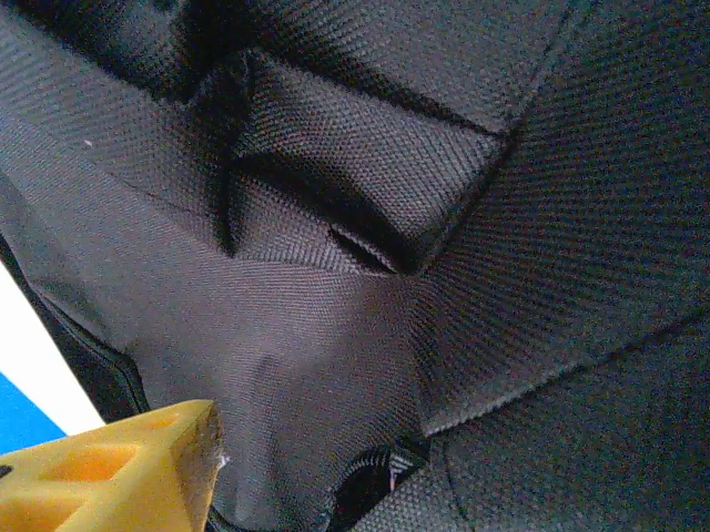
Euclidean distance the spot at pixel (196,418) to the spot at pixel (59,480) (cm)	2.3
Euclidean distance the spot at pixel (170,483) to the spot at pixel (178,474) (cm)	0.3
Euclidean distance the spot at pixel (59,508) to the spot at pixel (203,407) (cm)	2.8
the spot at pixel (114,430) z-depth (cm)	7.5
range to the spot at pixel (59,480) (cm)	6.1
